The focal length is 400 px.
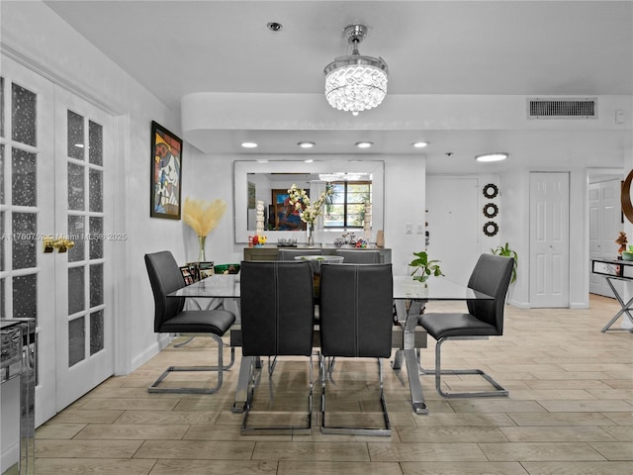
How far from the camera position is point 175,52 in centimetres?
278

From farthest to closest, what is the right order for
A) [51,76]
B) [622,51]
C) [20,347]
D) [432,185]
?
[432,185] → [622,51] → [51,76] → [20,347]

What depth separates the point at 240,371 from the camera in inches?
102

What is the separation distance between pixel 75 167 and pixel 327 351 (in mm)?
2011

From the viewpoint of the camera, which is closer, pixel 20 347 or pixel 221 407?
pixel 20 347

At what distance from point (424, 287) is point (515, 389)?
38.5 inches

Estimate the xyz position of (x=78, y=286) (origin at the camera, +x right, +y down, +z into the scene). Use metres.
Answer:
(-1.58, 0.32, 2.65)

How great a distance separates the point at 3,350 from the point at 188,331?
4.48 feet

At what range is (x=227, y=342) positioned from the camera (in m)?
4.04

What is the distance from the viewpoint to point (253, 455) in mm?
1992

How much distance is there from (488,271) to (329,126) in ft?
6.02

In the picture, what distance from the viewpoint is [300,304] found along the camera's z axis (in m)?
2.24

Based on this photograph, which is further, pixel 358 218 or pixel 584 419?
pixel 358 218

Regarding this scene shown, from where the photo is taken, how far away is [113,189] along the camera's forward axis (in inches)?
119

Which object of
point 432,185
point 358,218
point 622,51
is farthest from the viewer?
point 432,185

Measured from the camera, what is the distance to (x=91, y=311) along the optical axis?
2.79 metres

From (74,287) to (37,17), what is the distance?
1.57m

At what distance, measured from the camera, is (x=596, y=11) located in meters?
2.24

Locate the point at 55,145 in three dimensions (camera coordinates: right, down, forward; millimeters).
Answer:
(-1549, -544, 2379)

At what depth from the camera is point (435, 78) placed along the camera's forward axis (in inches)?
127

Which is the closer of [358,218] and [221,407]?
[221,407]

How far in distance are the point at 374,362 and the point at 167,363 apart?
175 cm

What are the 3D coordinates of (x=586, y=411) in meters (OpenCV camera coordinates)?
(1.67, 1.08, 2.48)
